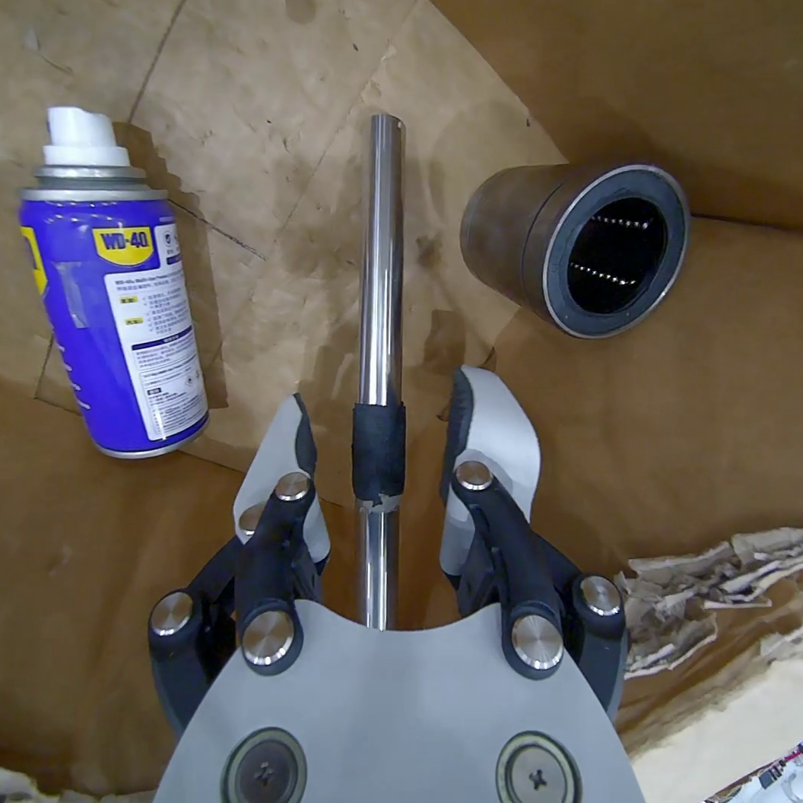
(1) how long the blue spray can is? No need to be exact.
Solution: 12 centimeters
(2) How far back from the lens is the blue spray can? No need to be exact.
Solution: 12 centimeters
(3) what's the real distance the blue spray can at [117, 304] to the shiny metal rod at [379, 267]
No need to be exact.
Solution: 9 centimeters
